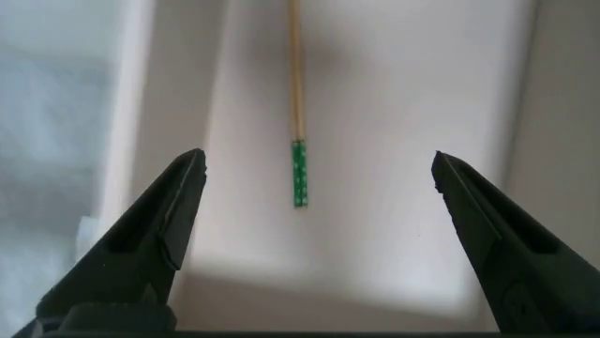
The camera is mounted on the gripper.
Operator: nearer the camera? point (290, 199) or point (584, 149)
Robot: point (584, 149)
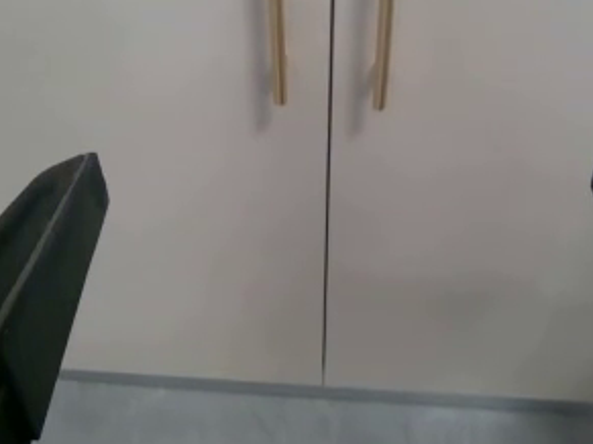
Operator: nearer the camera? point (457, 278) or the cabinet doors at (327, 133)
Robot: cabinet doors at (327, 133)
